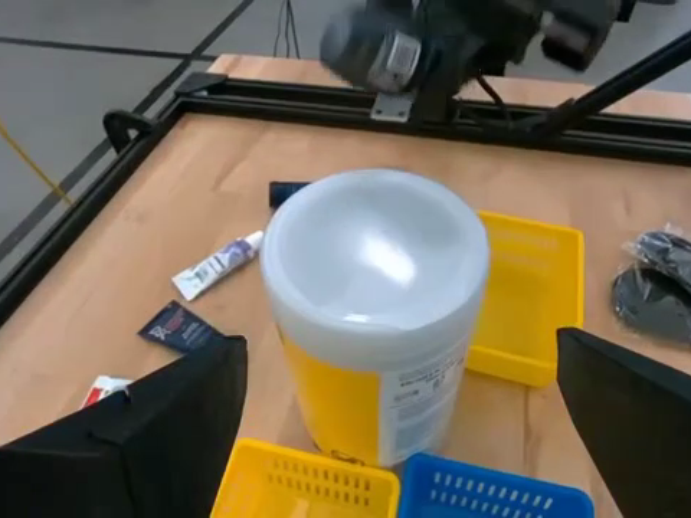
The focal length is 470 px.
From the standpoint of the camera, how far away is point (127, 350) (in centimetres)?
42.8

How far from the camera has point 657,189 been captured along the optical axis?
53.5 centimetres

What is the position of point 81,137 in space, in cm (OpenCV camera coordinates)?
(-121.4, -55.9, 216.1)

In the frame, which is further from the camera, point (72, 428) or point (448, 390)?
point (448, 390)

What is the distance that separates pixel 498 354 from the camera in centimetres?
35.7

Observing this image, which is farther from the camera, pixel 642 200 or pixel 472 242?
pixel 642 200

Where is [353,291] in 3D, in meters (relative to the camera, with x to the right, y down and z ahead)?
(0.003, 0.014, 0.195)

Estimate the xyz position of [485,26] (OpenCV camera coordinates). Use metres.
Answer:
(0.080, -0.132, 0.263)

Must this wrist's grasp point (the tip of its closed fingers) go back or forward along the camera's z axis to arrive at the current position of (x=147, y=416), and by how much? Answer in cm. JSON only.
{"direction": "back", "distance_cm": 4.2}

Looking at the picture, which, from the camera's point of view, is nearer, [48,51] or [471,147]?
[471,147]

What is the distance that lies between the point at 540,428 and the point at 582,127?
16.10 inches

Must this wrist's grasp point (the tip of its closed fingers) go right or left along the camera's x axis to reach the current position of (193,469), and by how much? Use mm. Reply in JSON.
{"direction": "left", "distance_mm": 39}

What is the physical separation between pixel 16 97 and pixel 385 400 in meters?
2.96

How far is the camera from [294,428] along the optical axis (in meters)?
0.37

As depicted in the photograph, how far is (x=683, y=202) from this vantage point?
0.52 m

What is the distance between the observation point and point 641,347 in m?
0.40

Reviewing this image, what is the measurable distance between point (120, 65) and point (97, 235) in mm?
2554

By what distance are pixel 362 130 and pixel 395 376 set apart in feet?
1.62

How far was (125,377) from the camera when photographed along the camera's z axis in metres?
0.41

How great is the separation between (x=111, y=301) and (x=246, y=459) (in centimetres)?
24.5

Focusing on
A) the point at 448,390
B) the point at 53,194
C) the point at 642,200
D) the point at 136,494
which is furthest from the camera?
the point at 53,194

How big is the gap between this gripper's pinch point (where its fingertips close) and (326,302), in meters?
0.09

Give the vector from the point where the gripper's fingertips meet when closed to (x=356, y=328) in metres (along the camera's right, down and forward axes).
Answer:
(-0.008, 0.007, 0.076)

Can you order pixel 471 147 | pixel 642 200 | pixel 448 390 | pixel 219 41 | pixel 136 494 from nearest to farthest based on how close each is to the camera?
pixel 136 494, pixel 448 390, pixel 642 200, pixel 471 147, pixel 219 41

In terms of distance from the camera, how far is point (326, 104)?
668 mm

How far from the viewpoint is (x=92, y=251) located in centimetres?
51.1

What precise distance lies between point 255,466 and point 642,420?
288 millimetres
